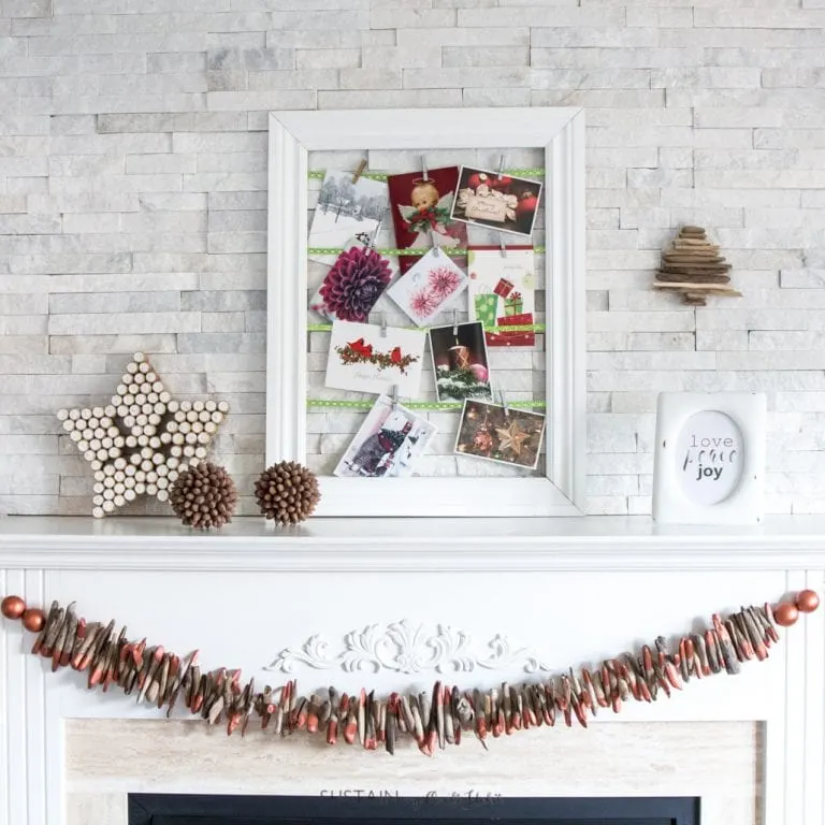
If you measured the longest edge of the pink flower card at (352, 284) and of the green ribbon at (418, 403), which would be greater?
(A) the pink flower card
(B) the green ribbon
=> (B) the green ribbon
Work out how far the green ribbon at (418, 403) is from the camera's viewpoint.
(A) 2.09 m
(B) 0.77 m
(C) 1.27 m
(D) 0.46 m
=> (A) 2.09 m
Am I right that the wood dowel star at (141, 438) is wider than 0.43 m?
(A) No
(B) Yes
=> (A) No
